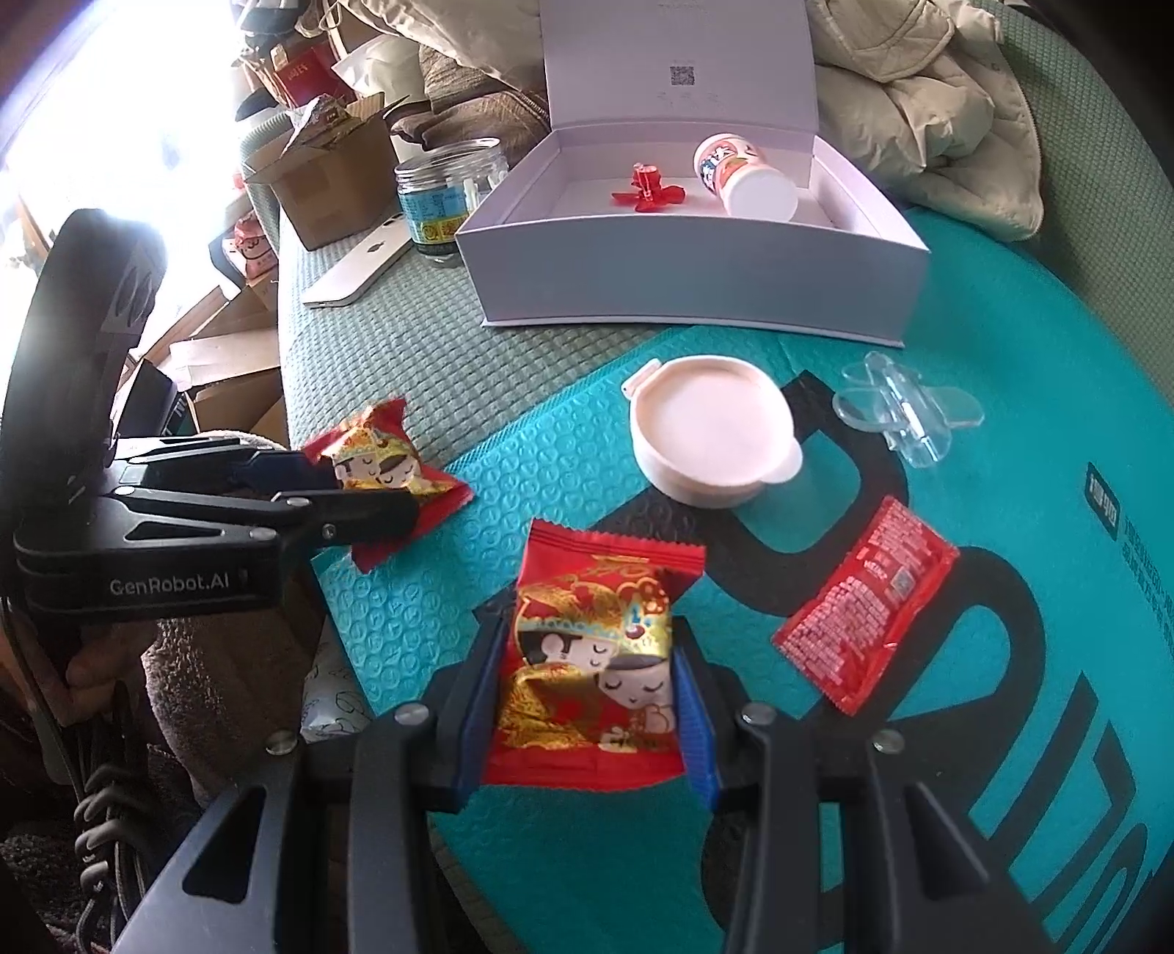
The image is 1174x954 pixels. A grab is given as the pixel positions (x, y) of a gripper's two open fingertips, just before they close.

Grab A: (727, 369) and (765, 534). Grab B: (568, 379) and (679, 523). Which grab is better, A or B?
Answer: A

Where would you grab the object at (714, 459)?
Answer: [[602, 448], [806, 439]]

